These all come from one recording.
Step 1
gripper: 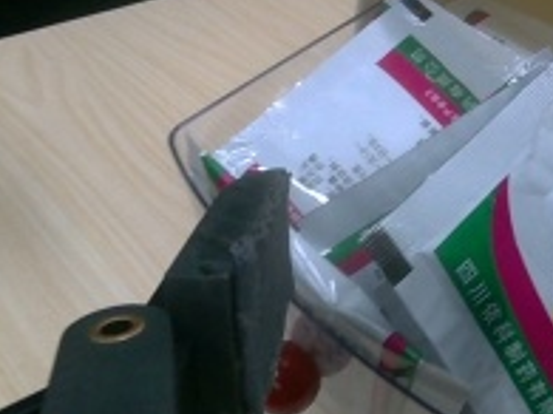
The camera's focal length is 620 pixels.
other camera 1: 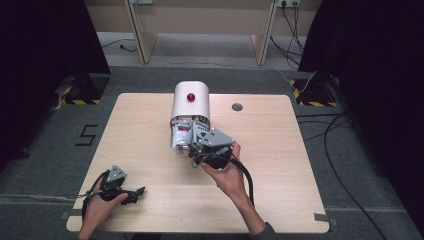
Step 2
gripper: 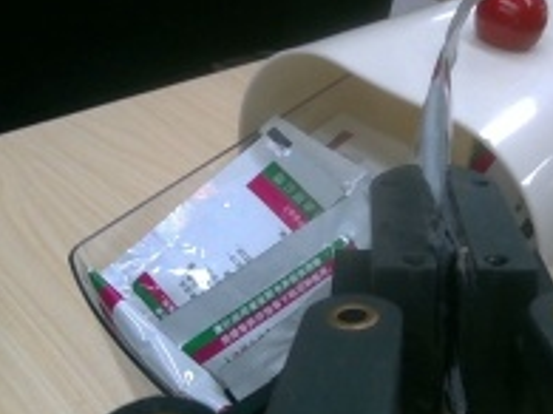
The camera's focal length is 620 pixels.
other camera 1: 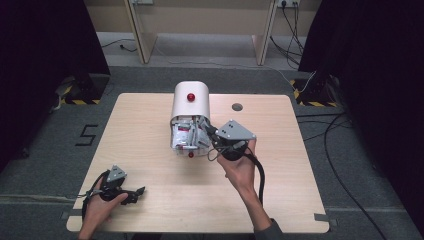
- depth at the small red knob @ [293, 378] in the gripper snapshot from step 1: 0.144 m
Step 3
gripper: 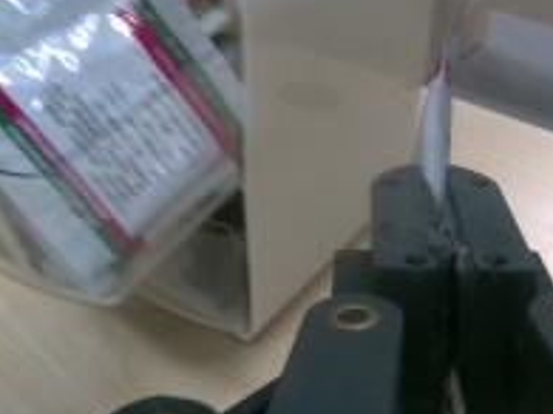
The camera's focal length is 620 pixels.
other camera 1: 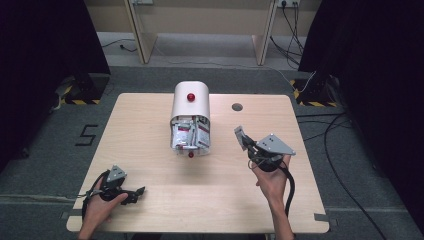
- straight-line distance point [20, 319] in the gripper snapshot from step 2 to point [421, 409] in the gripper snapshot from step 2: 0.335 m
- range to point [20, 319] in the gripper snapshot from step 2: 0.373 m
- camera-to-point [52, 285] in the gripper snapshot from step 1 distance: 0.310 m
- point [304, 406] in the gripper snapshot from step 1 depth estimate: 0.148 m
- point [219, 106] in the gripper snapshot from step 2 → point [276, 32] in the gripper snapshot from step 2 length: 0.676 m
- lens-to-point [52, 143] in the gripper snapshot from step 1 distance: 0.375 m
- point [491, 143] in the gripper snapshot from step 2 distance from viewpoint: 0.164 m
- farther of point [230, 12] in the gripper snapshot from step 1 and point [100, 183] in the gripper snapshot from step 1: point [230, 12] in the gripper snapshot from step 1
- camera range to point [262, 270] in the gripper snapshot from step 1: 0.082 m
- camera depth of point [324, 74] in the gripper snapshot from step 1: 0.170 m
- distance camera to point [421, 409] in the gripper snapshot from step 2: 0.080 m
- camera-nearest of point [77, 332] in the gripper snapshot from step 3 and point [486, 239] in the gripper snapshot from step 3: point [486, 239] in the gripper snapshot from step 3
